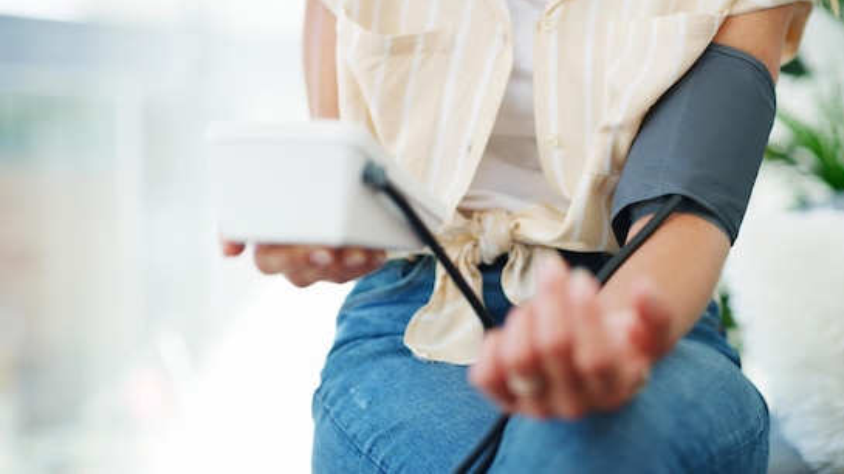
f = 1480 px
The length of the white monitor device at pixel 308,185 is what?
0.133 meters
Tell me: the white monitor device at pixel 308,185 or the grey cuff at pixel 700,143, which is nearer the camera?
the white monitor device
